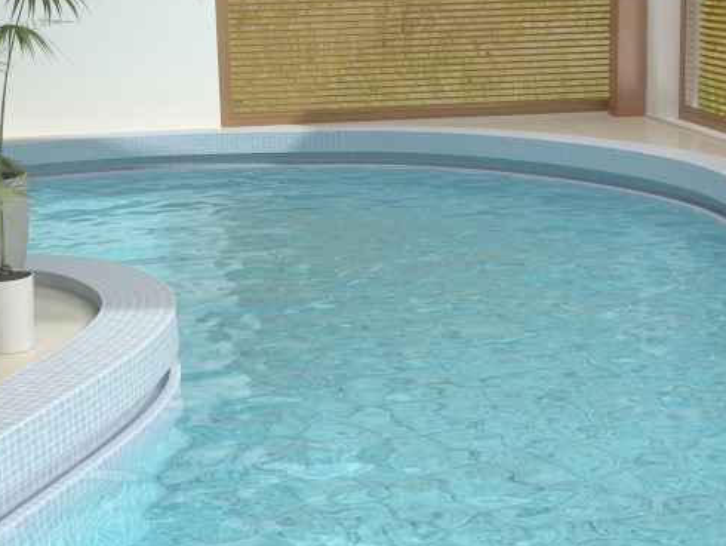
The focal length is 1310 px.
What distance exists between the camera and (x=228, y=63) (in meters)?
13.2

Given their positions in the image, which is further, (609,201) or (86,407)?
(609,201)

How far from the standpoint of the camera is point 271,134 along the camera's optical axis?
1238cm

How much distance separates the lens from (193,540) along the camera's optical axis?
14.5 feet

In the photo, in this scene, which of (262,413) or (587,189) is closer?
(262,413)

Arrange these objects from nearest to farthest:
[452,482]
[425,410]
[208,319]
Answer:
[452,482], [425,410], [208,319]

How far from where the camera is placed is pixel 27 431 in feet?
15.1

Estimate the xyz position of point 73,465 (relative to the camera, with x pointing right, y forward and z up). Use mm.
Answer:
(-1122, 5096, -741)

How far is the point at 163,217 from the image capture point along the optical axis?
10063mm

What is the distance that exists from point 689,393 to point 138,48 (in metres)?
8.50

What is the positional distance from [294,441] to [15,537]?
124 cm

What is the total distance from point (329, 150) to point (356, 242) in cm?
352

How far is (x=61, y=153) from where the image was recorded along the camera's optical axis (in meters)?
12.2

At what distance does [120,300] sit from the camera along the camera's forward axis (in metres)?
6.21

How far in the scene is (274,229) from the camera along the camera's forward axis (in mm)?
9496

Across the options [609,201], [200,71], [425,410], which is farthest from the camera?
[200,71]

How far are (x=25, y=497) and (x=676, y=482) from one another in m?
2.35

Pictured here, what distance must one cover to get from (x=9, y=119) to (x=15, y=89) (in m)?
0.30

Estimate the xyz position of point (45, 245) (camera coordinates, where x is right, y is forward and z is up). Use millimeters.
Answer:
(-2226, 9153, 193)

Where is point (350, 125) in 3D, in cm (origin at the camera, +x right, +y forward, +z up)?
(-13, 1331, 150)

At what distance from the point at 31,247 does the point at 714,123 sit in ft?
21.1

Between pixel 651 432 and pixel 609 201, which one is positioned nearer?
pixel 651 432

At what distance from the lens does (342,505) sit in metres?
4.66
